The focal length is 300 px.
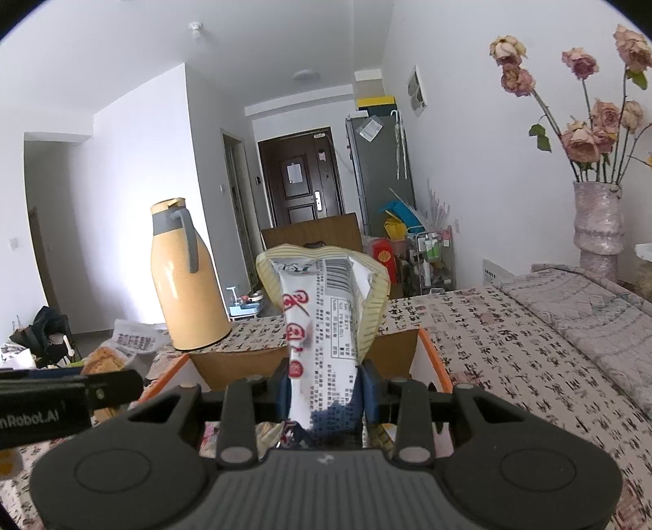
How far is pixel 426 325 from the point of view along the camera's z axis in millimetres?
516

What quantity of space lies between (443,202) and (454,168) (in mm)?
386

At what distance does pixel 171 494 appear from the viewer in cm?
4.0

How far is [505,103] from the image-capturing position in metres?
0.824

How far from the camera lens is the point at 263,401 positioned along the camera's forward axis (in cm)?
8.9

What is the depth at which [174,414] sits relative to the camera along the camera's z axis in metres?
0.068

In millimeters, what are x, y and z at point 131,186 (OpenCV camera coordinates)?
(-2013, -1114, 2493)

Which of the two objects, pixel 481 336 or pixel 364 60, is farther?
pixel 364 60

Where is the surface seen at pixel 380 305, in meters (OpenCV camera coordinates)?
(0.023, 0.005, 0.133)

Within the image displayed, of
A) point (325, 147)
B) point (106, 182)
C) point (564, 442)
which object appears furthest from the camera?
point (325, 147)

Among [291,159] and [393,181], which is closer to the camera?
[393,181]

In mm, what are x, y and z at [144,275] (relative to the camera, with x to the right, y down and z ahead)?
(-1938, -205, 2798)

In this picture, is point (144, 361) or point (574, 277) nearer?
point (144, 361)

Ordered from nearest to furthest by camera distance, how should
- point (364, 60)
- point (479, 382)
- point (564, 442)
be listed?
point (564, 442) < point (479, 382) < point (364, 60)

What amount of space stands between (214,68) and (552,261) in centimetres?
343.2

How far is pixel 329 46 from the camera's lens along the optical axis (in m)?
2.437

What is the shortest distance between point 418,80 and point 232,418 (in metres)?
2.365

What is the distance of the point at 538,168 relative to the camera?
0.768 meters

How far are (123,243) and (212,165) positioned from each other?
1.269 meters

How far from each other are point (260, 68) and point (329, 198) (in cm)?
233.2

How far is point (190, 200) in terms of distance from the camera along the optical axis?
253.8 centimetres

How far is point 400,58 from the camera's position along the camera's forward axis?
198.5 cm

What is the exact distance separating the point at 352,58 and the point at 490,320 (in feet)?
11.746
